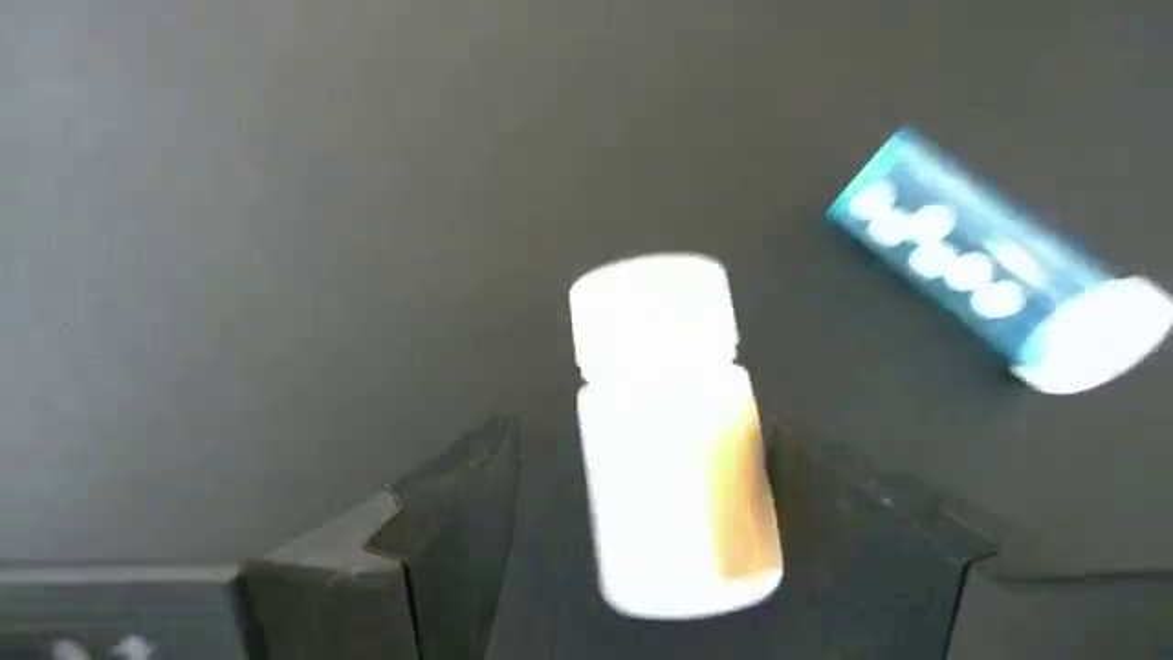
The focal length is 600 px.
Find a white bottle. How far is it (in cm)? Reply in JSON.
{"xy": [669, 429], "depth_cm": 10.3}
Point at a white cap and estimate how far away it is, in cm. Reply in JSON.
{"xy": [653, 318], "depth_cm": 10.9}
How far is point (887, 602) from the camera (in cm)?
6.9
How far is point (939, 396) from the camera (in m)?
0.135
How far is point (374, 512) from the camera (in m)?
0.068
